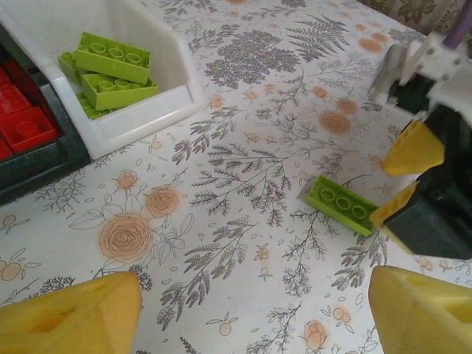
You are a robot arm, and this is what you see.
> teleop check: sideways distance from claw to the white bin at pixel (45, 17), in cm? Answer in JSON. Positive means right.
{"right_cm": -20.7}
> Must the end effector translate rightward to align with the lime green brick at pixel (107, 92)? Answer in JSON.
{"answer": false}
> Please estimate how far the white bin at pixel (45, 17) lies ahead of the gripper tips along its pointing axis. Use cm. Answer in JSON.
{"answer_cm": 27.5}
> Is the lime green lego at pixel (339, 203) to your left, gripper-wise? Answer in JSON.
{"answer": false}
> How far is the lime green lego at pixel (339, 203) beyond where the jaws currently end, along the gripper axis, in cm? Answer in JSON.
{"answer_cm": 18.0}
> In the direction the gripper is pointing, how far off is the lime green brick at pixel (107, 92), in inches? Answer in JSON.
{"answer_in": 8.7}
